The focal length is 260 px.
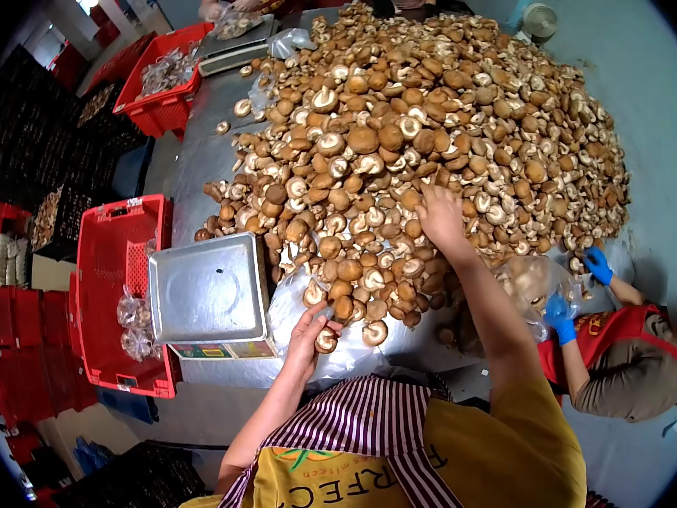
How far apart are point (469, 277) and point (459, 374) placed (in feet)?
3.877

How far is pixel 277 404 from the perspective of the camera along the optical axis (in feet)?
1.292

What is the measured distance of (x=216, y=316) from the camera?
1.823 ft

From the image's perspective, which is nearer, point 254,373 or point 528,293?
point 528,293

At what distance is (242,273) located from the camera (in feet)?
1.869

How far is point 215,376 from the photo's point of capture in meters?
0.627

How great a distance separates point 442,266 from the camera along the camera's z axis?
23.08 inches

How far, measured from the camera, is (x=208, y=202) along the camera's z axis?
2.372 ft

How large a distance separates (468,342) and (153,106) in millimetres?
1440

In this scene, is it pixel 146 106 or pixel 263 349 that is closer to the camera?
pixel 263 349

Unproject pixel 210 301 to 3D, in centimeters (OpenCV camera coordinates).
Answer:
(-30.7, 11.4, 56.4)

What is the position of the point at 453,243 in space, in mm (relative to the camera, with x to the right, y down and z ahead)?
(214, -20, 453)

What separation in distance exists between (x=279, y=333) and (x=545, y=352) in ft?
2.673

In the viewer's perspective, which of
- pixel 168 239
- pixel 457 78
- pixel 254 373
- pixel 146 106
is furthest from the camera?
pixel 146 106

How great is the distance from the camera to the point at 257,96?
71.1 cm

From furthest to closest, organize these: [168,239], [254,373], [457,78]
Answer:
[168,239], [254,373], [457,78]

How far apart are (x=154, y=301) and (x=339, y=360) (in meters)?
0.516

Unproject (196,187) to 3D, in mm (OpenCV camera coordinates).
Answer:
(-454, -211, 725)

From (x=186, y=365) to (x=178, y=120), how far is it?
3.330ft

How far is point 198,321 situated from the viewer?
55.3cm

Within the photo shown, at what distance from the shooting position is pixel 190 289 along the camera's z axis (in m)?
0.570

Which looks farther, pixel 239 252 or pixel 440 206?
pixel 239 252

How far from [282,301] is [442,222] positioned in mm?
384
